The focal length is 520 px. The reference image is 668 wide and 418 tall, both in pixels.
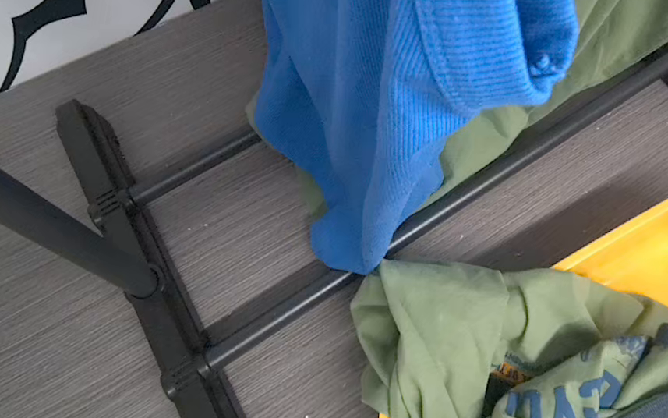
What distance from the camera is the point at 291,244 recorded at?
49.1 centimetres

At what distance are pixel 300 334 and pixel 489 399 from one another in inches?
6.60

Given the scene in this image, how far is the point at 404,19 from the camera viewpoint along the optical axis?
156 millimetres

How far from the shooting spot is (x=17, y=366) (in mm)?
477

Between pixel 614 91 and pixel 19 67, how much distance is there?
61.5cm

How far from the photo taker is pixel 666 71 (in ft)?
1.625

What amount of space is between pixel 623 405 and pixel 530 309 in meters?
0.086

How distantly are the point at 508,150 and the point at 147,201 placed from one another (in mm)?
340

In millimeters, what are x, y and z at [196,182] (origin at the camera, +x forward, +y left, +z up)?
(524, 127, 25)

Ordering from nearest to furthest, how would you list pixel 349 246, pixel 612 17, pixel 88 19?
pixel 612 17 < pixel 349 246 < pixel 88 19

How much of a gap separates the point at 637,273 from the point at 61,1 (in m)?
0.603

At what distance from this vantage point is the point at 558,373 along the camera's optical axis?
1.136 ft

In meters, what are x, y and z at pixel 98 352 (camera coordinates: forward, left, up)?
(0.473, 0.193, -0.113)

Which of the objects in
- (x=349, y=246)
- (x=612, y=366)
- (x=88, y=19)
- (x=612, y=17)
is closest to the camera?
(x=612, y=17)

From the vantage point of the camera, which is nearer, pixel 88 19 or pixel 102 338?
pixel 102 338

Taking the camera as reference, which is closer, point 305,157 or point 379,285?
point 379,285

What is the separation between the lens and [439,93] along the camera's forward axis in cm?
16.7

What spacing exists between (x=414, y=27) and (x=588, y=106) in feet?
1.361

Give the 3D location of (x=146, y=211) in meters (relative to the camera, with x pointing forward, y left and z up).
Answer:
(0.513, 0.169, -0.002)

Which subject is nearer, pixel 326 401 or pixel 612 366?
pixel 612 366

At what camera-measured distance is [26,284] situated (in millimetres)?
504

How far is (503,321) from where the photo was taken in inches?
14.23

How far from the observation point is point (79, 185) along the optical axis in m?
0.537
